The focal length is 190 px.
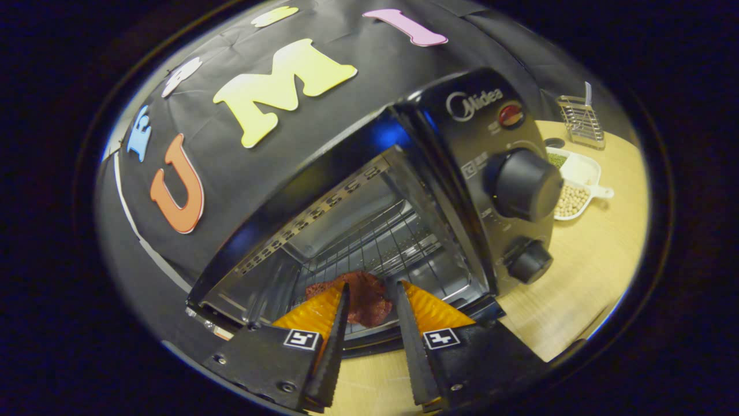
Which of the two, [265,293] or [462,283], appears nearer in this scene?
[462,283]

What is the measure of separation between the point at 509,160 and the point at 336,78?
1.554ft

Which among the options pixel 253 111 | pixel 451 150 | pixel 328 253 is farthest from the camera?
pixel 253 111

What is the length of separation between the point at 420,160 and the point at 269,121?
0.449m

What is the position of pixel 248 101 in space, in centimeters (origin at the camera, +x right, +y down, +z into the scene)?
(-33.6, -33.3, 31.4)

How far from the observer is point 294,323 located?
7.5cm

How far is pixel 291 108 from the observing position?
34.8cm

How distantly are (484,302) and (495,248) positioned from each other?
0.072 metres

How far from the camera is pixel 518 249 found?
0.086 m

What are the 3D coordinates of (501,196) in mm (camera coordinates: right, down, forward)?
(53, -7, 65)

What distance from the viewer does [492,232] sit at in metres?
0.079

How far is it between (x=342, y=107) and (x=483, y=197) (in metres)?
0.420

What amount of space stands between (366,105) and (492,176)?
41.3 centimetres

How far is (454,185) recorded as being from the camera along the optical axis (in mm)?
72

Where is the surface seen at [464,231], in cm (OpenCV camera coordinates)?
(4.7, 1.3, 9.0)

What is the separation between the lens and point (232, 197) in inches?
14.96

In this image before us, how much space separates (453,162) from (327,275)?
0.237m

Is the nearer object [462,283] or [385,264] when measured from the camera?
[462,283]

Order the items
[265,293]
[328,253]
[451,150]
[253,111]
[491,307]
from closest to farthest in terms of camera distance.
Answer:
[451,150] < [491,307] < [265,293] < [328,253] < [253,111]

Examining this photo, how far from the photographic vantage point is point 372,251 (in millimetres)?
233

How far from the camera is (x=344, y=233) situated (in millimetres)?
305

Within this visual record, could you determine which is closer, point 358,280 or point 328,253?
point 358,280

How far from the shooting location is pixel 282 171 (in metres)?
0.392
